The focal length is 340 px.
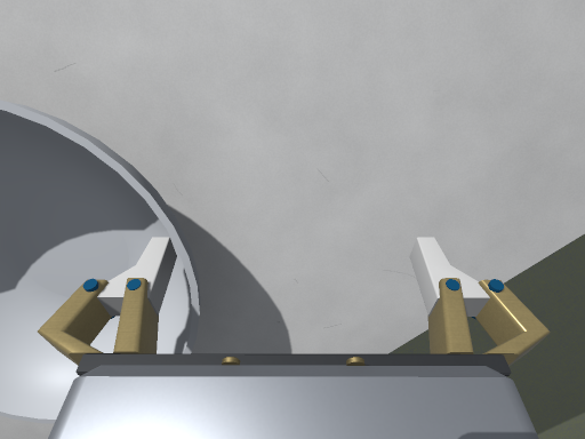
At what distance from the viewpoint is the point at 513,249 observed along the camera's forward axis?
0.173m

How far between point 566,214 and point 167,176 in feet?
0.633

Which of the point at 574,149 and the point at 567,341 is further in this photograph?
the point at 567,341

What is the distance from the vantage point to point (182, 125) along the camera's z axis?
0.151 metres

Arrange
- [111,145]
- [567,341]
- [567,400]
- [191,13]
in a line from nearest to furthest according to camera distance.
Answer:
1. [191,13]
2. [111,145]
3. [567,341]
4. [567,400]

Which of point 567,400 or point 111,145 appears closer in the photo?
point 111,145

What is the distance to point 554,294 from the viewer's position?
42.90 inches

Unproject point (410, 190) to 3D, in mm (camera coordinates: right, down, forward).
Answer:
(56, -14, 161)

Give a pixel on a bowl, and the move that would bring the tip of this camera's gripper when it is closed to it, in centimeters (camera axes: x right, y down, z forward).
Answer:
(69,245), offset (-11.3, 0.1, 3.0)

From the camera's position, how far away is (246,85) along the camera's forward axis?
0.144 metres

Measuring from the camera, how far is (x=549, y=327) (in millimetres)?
1140

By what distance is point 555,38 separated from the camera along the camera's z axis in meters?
0.136

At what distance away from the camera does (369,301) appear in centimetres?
18.6

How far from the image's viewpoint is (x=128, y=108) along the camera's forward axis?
149 mm

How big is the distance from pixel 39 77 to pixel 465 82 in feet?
0.592

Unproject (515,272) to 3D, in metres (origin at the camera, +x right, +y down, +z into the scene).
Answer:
(0.117, 0.028, 0.178)

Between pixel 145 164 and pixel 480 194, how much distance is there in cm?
15.9

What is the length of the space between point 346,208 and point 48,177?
0.140 m
